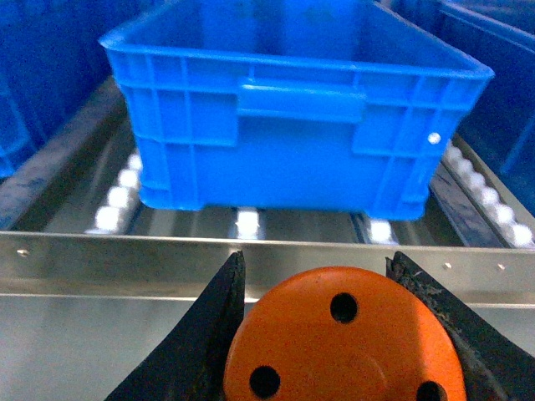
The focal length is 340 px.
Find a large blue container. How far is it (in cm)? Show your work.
Position in the image: (320, 104)
Edge pixels: (126, 98), (465, 113)
Size in pixels = √((465 − 126)² + (113 − 98)²) = 339 px
Real size ≈ 28.7 cm
Depth = focal length × real size ÷ size in pixels = 340 × 28.7 ÷ 339 = 28.8 cm
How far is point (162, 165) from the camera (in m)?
0.315
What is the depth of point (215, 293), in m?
0.079
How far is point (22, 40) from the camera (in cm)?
39.0
